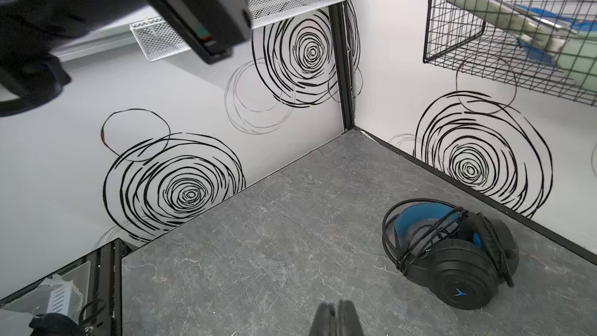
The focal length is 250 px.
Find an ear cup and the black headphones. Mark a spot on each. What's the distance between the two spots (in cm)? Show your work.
Ear cup: pixel (466, 282), depth: about 35.2 cm
Black headphones: pixel (454, 251), depth: about 36.6 cm
Offset across the image: about 3.8 cm
Depth offset = 36.6 - 35.2 = 1.4 cm
Total distance = sqrt(offset across the image^2 + depth offset^2) = sqrt(3.8^2 + 1.4^2) = 4.0 cm
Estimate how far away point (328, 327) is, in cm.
7.8
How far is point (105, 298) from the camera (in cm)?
50.0
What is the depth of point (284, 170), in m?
0.733
